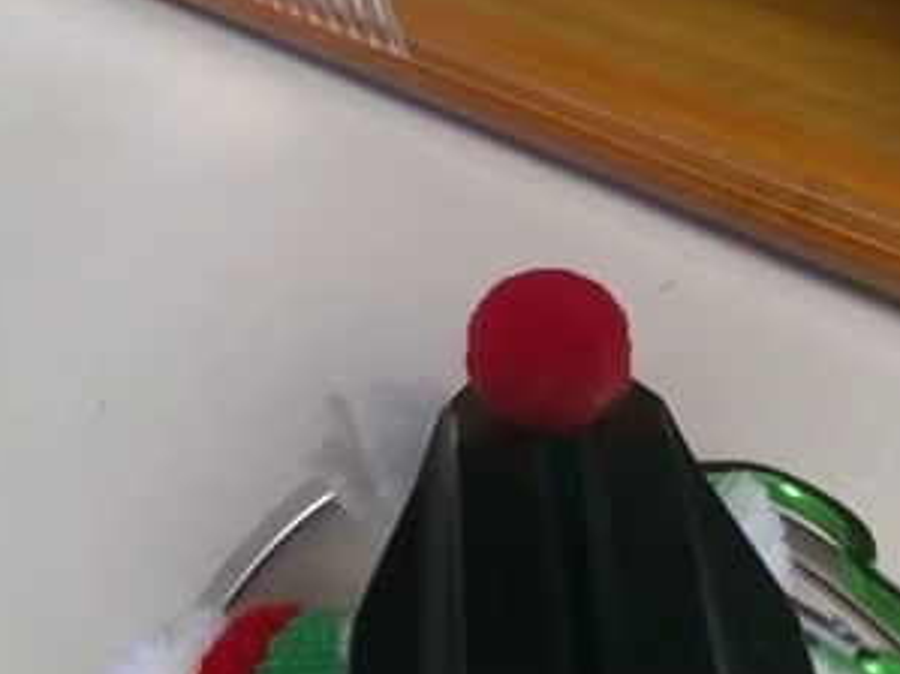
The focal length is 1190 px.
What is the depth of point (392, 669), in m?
0.074
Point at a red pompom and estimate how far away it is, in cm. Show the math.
Position in the image: (549, 344)
Opposite edges: (468, 350), (630, 350)
Size in the image = 630 - 468 = 162 px
Physical size ~ 1.3 cm
Distance from the camera = focal length * physical size / size in the image = 1190 * 1.3 / 162 = 9.5 cm
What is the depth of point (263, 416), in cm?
27.4
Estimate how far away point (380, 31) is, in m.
0.309
